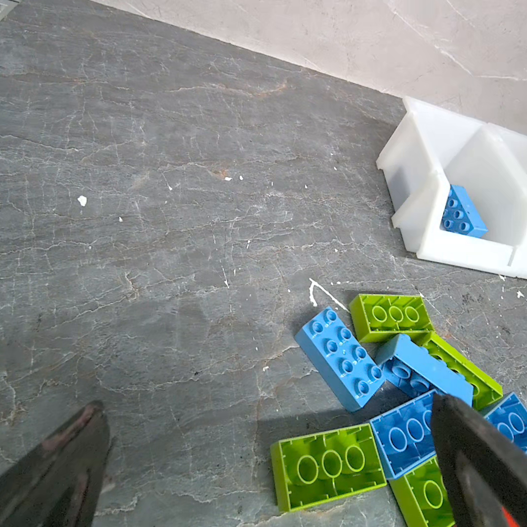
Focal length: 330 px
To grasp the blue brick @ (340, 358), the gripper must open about 3.5 cm.
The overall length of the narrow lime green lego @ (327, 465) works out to 6.7 cm.
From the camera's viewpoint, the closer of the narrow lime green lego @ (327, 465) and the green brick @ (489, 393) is the narrow lime green lego.
